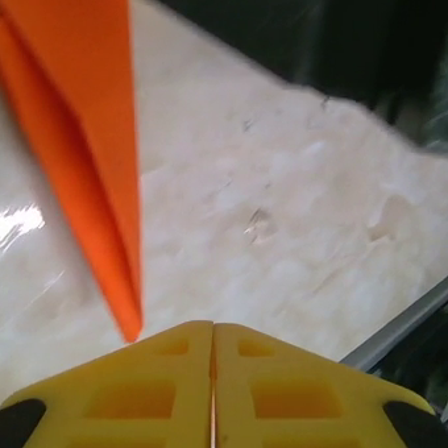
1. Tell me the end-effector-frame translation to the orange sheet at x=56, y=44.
left: 3.8 cm, up: 4.2 cm, forward: 5.3 cm
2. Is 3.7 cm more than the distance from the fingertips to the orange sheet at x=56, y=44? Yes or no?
no
